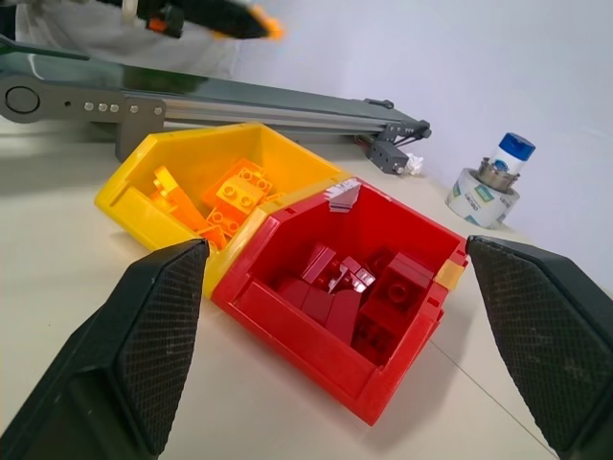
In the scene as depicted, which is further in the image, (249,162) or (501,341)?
(249,162)

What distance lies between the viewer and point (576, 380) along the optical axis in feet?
0.207

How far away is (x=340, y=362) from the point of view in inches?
7.76

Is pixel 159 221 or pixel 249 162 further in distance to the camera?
pixel 249 162

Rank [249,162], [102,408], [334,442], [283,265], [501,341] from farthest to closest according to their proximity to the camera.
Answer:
[249,162]
[283,265]
[334,442]
[501,341]
[102,408]

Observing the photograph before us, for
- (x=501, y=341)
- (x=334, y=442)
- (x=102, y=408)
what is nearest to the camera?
(x=102, y=408)

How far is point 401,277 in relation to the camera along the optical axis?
10.10 inches

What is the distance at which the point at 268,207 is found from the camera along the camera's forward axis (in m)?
0.238

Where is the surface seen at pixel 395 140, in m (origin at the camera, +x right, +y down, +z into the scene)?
(0.172, -0.166, 0.709)

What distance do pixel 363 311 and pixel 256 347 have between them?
7.5cm

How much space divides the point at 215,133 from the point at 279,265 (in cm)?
12.8

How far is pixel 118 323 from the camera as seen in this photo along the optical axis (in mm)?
63

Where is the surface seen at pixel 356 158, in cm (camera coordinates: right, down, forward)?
(9.2, -12.2, 65.6)

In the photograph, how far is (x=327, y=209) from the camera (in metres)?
0.285

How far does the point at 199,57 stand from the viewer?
88.8 centimetres

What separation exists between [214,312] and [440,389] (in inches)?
6.56

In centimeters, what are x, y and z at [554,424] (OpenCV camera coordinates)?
(4.6, 3.6, 6.8)

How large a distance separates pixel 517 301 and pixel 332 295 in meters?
0.182

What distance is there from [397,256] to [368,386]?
0.353 ft

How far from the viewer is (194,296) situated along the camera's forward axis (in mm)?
92

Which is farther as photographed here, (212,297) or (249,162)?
(249,162)

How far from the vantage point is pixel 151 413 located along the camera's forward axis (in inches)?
2.61

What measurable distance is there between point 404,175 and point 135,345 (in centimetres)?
65.0
